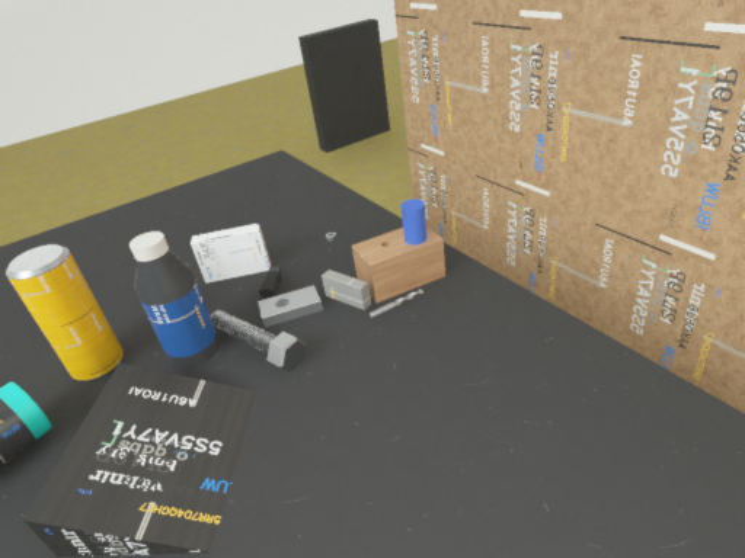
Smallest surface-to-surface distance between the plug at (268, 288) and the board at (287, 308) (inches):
0.6in
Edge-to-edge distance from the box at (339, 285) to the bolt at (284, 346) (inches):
3.3in
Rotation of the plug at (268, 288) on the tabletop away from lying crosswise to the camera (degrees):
85 degrees
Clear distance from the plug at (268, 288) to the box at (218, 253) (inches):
0.5in
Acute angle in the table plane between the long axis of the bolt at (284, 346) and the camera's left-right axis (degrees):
37 degrees
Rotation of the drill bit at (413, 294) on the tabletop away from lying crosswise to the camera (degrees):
31 degrees
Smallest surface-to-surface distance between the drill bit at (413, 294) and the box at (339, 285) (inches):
0.5in
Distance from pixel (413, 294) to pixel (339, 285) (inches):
3.2in
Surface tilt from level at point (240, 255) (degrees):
90 degrees
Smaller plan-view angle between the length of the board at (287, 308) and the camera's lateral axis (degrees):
18 degrees
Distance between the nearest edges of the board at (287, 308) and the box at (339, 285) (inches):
0.4in
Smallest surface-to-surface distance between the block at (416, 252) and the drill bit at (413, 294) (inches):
0.4in
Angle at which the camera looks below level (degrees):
35 degrees
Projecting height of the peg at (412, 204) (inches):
1.7in
